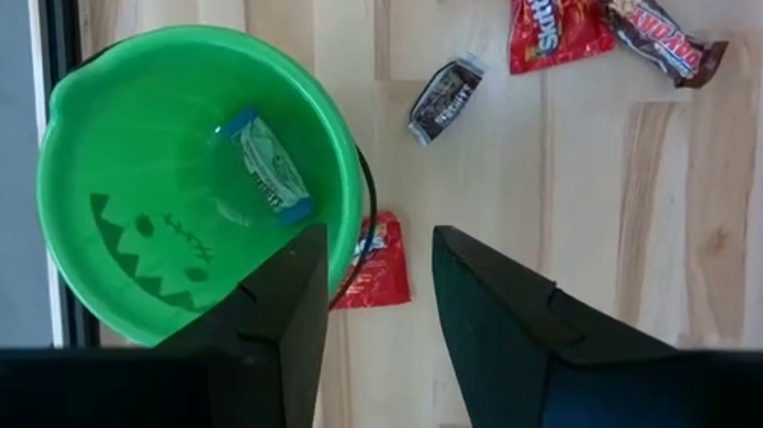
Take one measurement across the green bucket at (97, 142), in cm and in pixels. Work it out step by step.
Real span ~ 16.8 cm
Edges: (40, 219), (350, 133)
Apparent span = sqrt((350 - 40)**2 + (219 - 133)**2) = 322 px
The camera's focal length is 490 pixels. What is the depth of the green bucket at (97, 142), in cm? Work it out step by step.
Depth = focal length * real span / apparent span = 490 * 16.8 / 322 = 25.6 cm
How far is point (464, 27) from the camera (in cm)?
34.8
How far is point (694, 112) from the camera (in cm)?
33.7
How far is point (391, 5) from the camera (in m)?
0.352
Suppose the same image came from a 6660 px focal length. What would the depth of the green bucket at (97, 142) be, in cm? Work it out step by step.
Depth = focal length * real span / apparent span = 6660 * 16.8 / 322 = 347.5 cm
